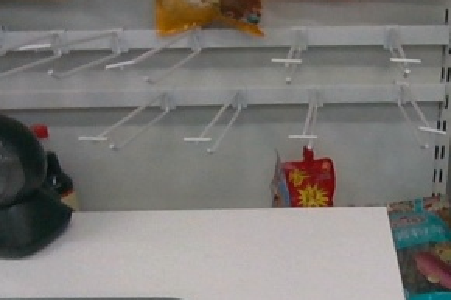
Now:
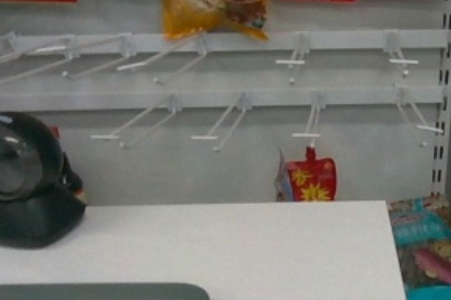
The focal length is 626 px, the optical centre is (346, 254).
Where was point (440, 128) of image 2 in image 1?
[442, 128]
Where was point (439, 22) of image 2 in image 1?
[441, 18]
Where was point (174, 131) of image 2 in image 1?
[167, 130]
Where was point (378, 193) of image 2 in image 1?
[378, 195]
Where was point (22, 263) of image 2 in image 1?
[3, 274]
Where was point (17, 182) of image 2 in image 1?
out of view
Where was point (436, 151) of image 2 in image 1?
[437, 151]
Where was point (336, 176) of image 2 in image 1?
[335, 176]
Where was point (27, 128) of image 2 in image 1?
[7, 131]
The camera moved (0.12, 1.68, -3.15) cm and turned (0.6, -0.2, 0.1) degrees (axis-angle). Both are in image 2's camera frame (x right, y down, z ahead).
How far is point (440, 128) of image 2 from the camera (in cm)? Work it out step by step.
In image 1: (442, 128)
Lens distortion: small
With the camera's turn undone = (442, 128) rotated by (-0.6, 0.2, -0.1) degrees = (444, 135)
Shift in y = 135 - 128 = 7 px, too small to triangulate
Estimated depth ≈ 114.9 cm
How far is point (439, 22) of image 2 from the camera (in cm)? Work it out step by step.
In image 1: (441, 18)
Lens distortion: small
With the camera's turn undone = (441, 18) rotated by (-0.6, 0.2, -0.1) degrees = (442, 25)
Shift in x = 442 - 439 = 3 px, too small to triangulate
Estimated depth ≈ 105.4 cm
